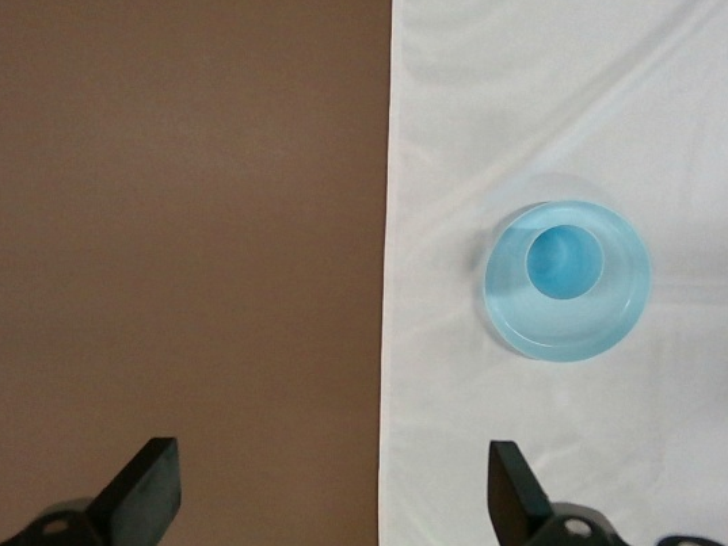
Figure out the depth difference between point (x=308, y=270) and the closer point (x=159, y=449)
I need it in m.
Answer:
0.473 metres.
Figure out the depth difference between point (x=54, y=455) and the closer point (x=518, y=8)
I need it in m.
Answer:
0.103 metres.
Estimate how far from the lens point (x=696, y=453) is. I need it in m.
Answer:
0.629 metres.
Tell me how far into the scene point (x=586, y=126) sits, measured from the camera. I need it in m.
Answer:
0.576 metres.
Camera-to-point (x=544, y=37) range, in m?
Answer:
0.564 metres.
